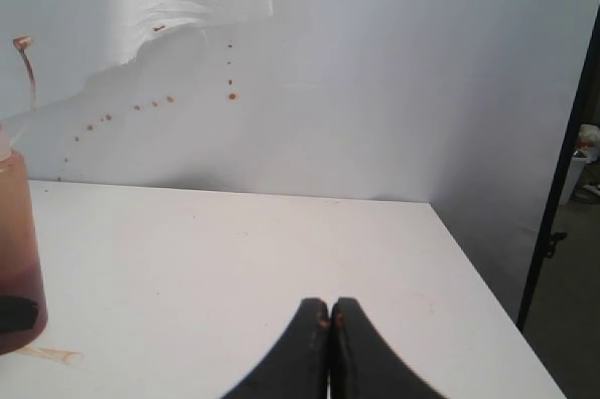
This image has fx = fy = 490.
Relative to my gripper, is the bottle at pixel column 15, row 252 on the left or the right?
The answer is left.
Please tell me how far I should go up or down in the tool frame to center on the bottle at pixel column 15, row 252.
It's 55 mm down in the gripper's frame.
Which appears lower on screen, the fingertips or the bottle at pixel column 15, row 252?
In the image, the fingertips appear lower than the bottle at pixel column 15, row 252.
